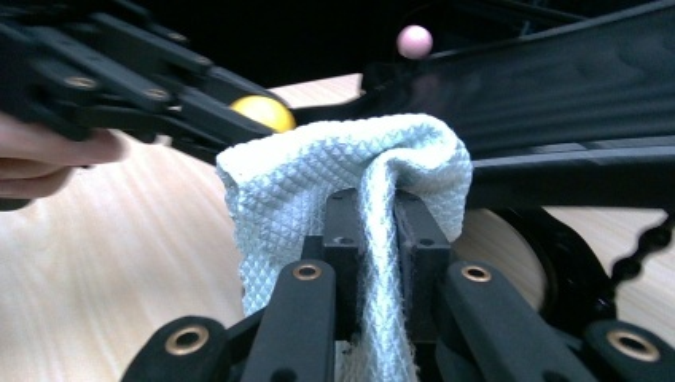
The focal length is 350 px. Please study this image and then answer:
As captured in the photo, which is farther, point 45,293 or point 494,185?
point 45,293

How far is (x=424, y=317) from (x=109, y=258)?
9.99 inches

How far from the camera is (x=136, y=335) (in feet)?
0.68

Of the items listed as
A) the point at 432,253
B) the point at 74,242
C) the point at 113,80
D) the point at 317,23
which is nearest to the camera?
the point at 432,253

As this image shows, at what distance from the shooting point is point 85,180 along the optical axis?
1.025 feet

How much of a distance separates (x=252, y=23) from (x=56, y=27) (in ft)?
3.35

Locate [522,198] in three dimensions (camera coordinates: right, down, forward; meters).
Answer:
(0.073, 0.003, 0.135)

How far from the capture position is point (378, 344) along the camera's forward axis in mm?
76

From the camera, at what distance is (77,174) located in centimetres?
31.7

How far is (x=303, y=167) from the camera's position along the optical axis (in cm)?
9.9

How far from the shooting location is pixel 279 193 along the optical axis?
0.10 meters

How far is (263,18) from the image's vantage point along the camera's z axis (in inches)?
41.79

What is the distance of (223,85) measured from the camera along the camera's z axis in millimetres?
161

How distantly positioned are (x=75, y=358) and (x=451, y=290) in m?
0.23

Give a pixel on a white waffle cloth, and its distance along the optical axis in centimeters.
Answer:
[349, 171], 10.5 centimeters

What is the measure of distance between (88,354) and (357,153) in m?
0.20

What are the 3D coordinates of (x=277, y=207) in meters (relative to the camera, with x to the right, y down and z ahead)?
(-0.018, 0.005, 0.104)

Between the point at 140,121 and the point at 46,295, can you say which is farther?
the point at 46,295

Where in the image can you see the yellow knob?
(260,112)
